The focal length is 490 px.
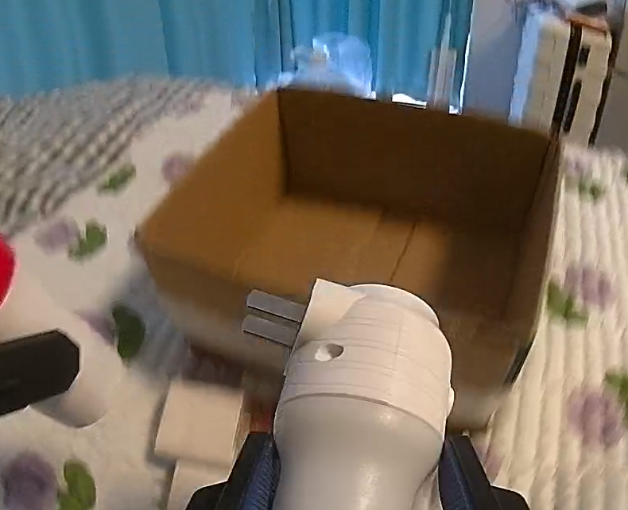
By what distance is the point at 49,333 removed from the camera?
0.122m

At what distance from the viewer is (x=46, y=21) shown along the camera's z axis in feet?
3.453

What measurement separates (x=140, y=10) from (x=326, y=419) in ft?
5.128

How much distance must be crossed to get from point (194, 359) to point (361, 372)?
10.18 inches

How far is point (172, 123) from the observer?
0.533 meters

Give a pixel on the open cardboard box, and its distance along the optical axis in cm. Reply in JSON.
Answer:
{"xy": [359, 214], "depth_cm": 41.9}

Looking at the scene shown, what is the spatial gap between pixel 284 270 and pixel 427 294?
111 mm

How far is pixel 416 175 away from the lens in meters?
0.380

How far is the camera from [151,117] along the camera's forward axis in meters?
0.543

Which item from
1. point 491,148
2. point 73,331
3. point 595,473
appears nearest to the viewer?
point 73,331

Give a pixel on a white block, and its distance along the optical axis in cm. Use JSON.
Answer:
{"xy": [195, 430], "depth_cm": 27.6}

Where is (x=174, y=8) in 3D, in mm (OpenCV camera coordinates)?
(-484, -849, 1477)

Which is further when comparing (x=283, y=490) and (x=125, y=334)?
(x=125, y=334)

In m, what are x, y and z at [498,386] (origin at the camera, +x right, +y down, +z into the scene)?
(0.092, 0.065, 0.226)

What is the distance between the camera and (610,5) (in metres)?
1.291

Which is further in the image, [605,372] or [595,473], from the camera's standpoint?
[605,372]

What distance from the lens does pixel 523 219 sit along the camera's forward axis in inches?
14.31

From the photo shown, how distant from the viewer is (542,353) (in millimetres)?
308

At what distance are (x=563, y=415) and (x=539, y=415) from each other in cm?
1.7
